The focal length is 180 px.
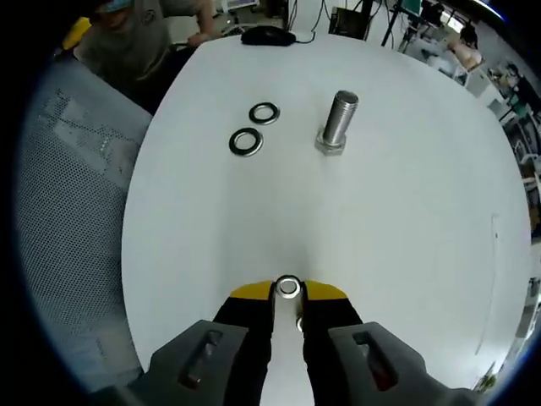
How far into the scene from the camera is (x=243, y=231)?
15.2cm

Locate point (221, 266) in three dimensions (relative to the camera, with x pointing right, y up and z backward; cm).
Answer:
(-5.5, -5.7, -14.3)

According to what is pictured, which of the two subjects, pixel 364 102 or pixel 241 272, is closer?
pixel 241 272

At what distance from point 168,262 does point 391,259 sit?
21.7 cm

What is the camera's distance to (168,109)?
0.201 m

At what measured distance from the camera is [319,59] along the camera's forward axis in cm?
22.7

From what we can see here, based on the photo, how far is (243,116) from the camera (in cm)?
18.8

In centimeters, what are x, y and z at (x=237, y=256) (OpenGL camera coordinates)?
(-3.9, -4.7, -14.6)

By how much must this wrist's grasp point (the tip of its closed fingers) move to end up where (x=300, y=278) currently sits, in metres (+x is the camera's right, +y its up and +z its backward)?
(0.003, -0.009, -0.013)

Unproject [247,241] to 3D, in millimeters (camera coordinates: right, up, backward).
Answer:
(-31, -34, -150)

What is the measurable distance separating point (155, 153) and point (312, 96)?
0.702ft

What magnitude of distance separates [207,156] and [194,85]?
0.511 feet

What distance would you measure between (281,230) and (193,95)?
23.1 cm

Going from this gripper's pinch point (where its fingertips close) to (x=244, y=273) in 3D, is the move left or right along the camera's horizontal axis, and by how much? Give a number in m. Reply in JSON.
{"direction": "left", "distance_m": 0.044}

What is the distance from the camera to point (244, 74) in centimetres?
21.5

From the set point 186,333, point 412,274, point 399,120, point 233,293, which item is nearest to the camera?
point 186,333

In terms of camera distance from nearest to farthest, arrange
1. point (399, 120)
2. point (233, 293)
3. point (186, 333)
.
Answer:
point (186, 333)
point (233, 293)
point (399, 120)

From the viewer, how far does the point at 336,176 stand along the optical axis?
0.543 ft

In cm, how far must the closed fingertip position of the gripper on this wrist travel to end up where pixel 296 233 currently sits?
3.7

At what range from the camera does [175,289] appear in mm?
136

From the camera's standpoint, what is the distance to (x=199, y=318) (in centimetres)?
12.8

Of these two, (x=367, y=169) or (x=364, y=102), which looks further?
(x=364, y=102)

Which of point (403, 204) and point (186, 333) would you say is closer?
point (186, 333)

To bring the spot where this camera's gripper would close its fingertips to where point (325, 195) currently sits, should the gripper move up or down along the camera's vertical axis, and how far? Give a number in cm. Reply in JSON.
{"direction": "up", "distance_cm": 6.1}

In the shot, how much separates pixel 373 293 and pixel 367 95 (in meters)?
0.249

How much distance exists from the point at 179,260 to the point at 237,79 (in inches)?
9.71

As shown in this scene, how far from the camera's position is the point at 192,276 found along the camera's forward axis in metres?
0.140
